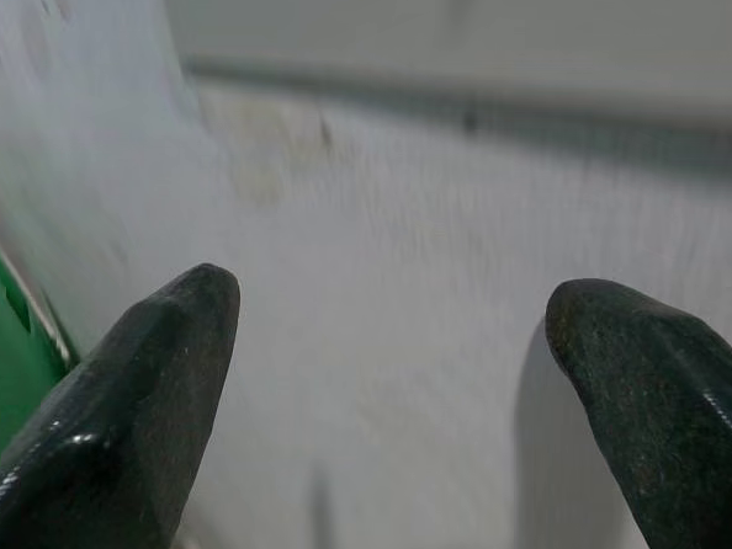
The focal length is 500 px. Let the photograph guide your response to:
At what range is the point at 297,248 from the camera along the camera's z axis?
0.186 meters

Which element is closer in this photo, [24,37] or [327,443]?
[327,443]

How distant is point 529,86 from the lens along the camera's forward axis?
94 mm

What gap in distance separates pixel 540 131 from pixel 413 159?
36 mm

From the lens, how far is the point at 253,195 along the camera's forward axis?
0.197 meters

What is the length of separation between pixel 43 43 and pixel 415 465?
0.378 metres

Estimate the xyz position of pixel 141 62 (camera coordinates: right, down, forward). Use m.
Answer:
(-0.106, -0.100, 0.230)

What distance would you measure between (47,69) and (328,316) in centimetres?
33.1

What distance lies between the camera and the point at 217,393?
8.9cm

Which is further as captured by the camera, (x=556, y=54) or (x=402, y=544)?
(x=402, y=544)

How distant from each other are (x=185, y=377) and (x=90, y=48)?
0.283m

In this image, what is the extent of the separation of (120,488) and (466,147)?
0.091 metres

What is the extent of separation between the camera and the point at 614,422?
8.2cm

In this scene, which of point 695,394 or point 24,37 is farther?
point 24,37

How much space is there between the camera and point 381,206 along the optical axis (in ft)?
0.465

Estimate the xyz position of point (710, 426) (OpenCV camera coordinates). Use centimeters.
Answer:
(4.2, 1.8, 6.2)

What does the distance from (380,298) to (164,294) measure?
86mm

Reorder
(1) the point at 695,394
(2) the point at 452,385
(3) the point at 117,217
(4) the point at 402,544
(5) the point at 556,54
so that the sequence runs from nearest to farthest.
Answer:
1. (1) the point at 695,394
2. (5) the point at 556,54
3. (2) the point at 452,385
4. (4) the point at 402,544
5. (3) the point at 117,217

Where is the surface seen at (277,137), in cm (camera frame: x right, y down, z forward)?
(-3.0, -4.7, 16.8)

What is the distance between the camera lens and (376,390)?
0.181 metres

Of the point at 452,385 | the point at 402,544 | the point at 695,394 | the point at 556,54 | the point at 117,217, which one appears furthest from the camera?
the point at 117,217

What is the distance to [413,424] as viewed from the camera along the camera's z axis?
0.559ft

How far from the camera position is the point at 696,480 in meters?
0.064
